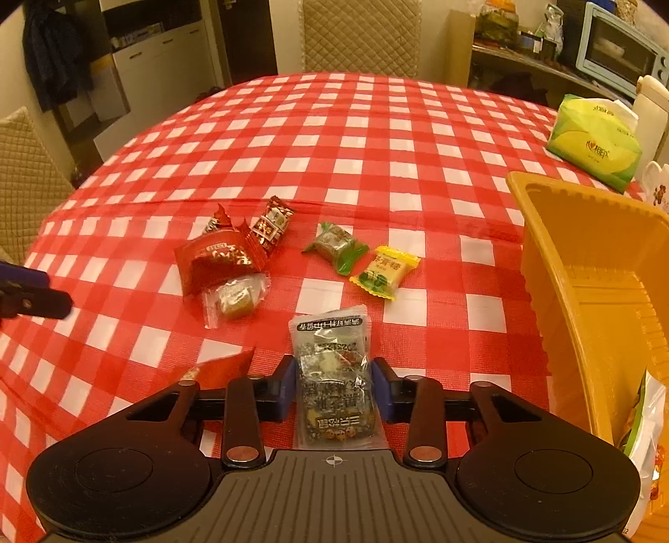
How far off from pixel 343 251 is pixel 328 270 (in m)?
0.018

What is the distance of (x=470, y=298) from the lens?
0.646 feet

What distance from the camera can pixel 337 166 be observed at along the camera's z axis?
0.976ft

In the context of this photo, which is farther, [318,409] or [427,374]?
[427,374]

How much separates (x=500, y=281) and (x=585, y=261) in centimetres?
9.8

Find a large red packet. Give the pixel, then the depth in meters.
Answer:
[213,261], 0.197 meters

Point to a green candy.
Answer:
[337, 247]

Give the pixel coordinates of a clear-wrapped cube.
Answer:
[236,299]

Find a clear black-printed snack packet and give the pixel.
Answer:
(333, 368)

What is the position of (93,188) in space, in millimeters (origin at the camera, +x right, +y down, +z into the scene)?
(-343, -143, 331)

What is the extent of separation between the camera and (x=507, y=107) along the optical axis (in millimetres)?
426

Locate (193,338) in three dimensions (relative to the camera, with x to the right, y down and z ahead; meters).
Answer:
(-0.092, 0.033, 0.190)

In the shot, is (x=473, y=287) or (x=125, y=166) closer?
(x=473, y=287)

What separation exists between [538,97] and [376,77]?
91.1 cm

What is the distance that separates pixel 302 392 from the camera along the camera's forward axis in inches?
5.21

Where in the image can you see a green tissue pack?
[594,142]

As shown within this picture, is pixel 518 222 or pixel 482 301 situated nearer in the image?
pixel 482 301

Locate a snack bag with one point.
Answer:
(644,439)

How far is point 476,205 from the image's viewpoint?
9.98 inches

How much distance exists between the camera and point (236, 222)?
248 mm

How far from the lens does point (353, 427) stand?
124 millimetres

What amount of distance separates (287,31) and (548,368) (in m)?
1.445

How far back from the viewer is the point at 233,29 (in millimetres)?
2097
